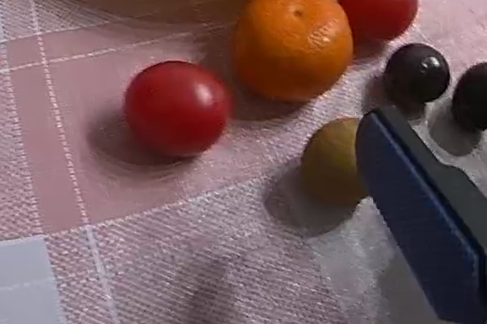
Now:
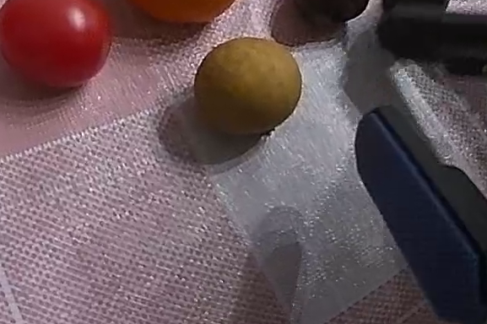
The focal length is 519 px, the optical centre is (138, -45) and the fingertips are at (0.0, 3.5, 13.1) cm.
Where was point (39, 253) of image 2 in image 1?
[153, 304]
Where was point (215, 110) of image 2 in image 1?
[316, 181]
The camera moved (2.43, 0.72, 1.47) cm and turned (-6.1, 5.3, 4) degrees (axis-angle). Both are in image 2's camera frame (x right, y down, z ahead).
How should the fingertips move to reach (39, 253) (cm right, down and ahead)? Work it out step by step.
Match in image 1: (153, 304)
Lens distortion: too large to triangulate
Depth ≈ 11.4 cm
Right of the camera ≈ -2.5 cm
Down from the camera ≈ 7.6 cm
Offset = (right, down, depth) - fingertips = (-2.5, 7.6, 11.4) - (0.0, 3.5, 13.1) = (-2.5, 4.1, -1.7) cm
Between the fingers? no
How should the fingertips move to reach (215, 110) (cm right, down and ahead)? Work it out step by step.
Match in image 1: (316, 181)
Lens distortion: too large to triangulate
Depth ≈ 13.0 cm
Right of the camera = (x - centre x) * depth / focal length = (215 - 138) * 13.0 / 519 = 1.9 cm
Down from the camera = (y - centre y) * depth / focal length = (110 - (-45)) * 13.0 / 519 = 3.9 cm
Offset = (right, down, depth) - fingertips = (1.9, 3.9, 13.0) - (0.0, 3.5, 13.1) = (1.9, 0.4, -0.1) cm
Between the fingers? maybe
